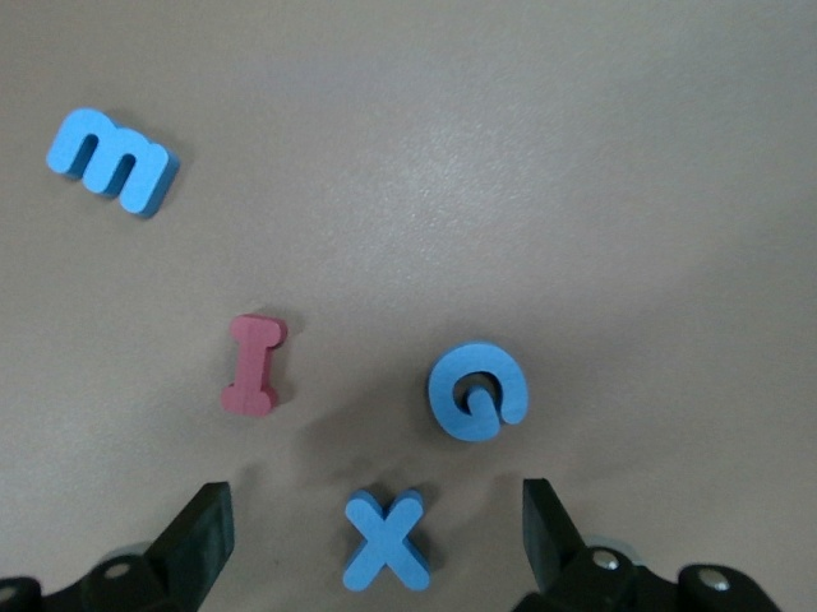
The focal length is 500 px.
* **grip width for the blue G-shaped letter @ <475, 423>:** 31 millimeters
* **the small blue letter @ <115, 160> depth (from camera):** 158 millimeters
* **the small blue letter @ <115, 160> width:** 24 millimeters
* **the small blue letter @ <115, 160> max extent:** 38 millimeters
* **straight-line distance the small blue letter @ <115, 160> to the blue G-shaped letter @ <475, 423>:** 144 millimeters
